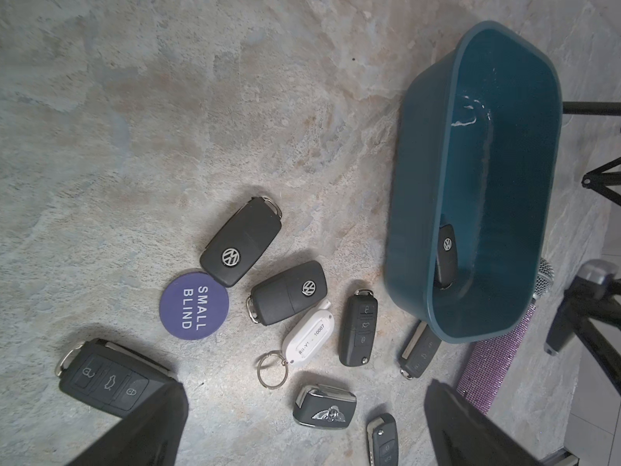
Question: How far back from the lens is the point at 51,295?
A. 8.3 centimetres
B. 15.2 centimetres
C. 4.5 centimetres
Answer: B.

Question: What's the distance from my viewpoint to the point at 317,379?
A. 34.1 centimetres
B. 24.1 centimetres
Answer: B.

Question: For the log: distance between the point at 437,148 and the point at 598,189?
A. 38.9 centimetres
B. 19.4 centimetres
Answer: A.

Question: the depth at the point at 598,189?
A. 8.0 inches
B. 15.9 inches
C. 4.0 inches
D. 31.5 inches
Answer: B.

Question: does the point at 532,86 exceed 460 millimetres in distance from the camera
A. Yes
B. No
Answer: B.

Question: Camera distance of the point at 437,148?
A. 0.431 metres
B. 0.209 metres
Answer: B.

